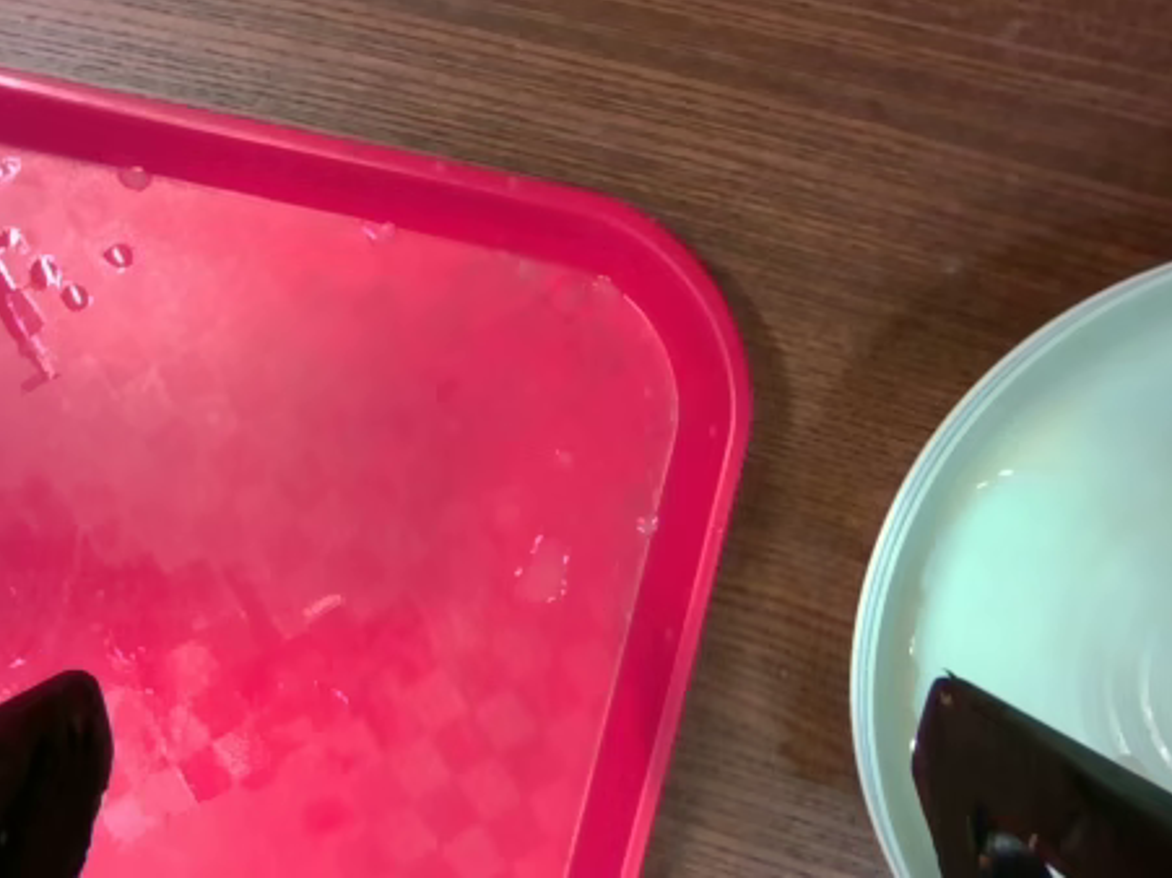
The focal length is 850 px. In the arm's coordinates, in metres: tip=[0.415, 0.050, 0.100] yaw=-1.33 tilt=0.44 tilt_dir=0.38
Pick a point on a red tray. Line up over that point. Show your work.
Red tray: pixel (315, 487)
Where the gripper would land: (544, 559)
Offset right in the image ~ -0.056 m
Offset up in the image ~ 0.016 m
Image right, in the arm's axes = (cos(yaw), sin(yaw)) = (cos(-1.33), sin(-1.33)) = (0.238, -0.971)
Image up, in the arm's axes = (-sin(yaw), cos(yaw)) = (0.971, 0.238)
Move = offset right * image right + offset up * image up = -0.056 * (0.238, -0.971) + 0.016 * (0.971, 0.238) = (0.002, 0.058) m
New position = tip + move = (0.415, 0.050) + (0.002, 0.058) = (0.417, 0.108) m
Distance to move = sqrt(0.002**2 + 0.058**2) = 0.058 m
Lined up before moving (within 0.02 m)? 0.058 >= 0.02, so no
